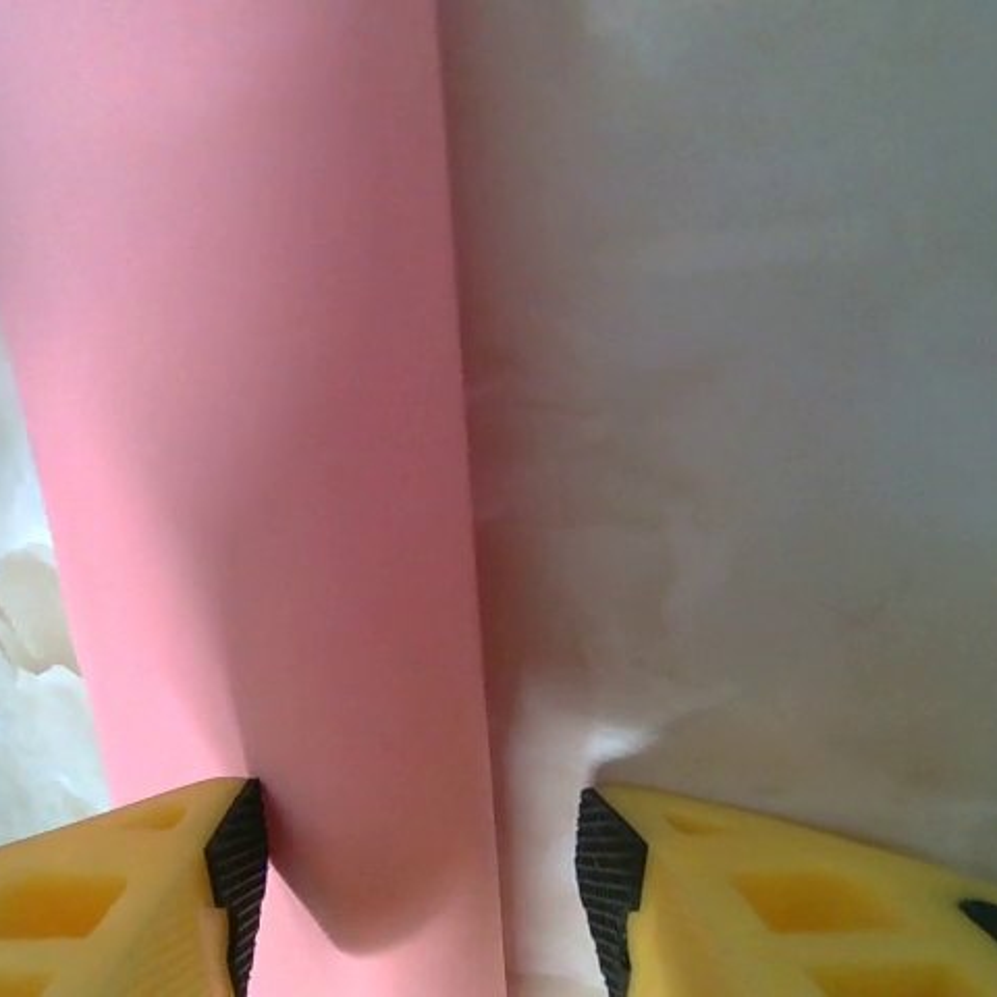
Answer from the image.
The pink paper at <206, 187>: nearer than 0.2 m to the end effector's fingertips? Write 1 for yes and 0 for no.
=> 1
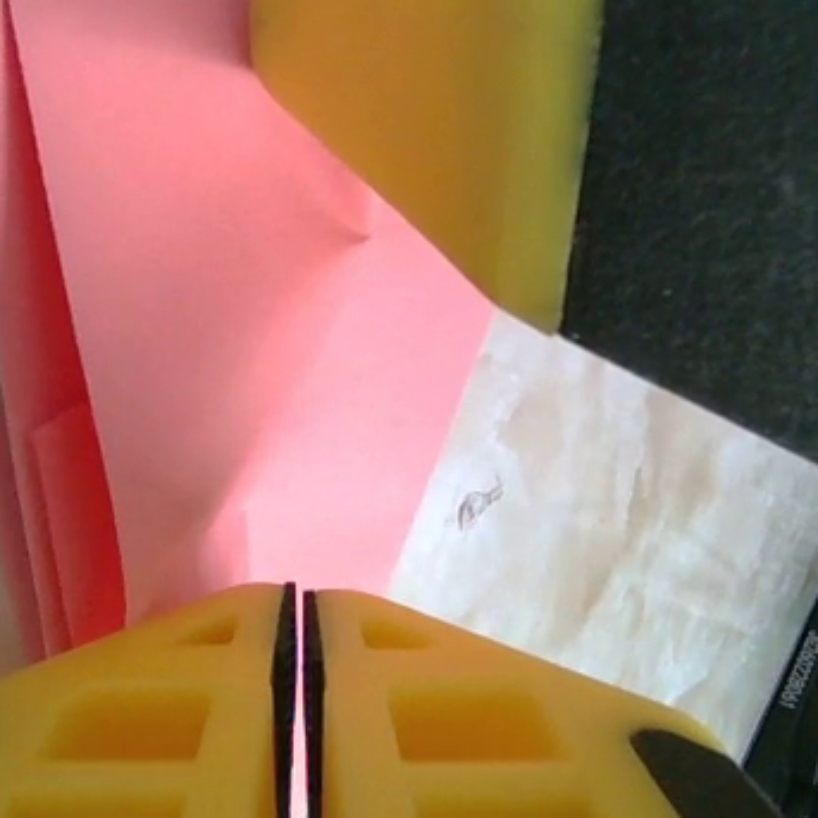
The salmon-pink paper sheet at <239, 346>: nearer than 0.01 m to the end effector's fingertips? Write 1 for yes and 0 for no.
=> 0
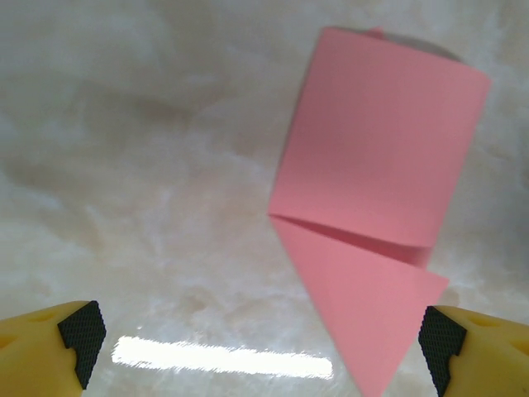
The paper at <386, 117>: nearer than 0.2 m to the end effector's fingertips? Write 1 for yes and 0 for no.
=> 1
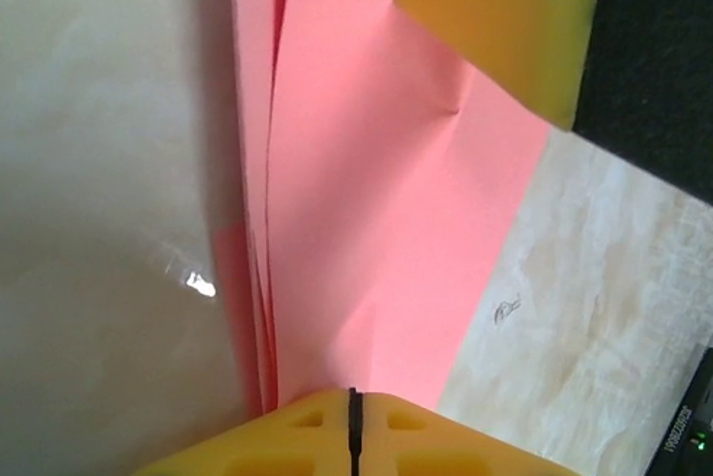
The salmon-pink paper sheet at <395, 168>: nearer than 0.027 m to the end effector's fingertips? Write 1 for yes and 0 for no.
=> 0
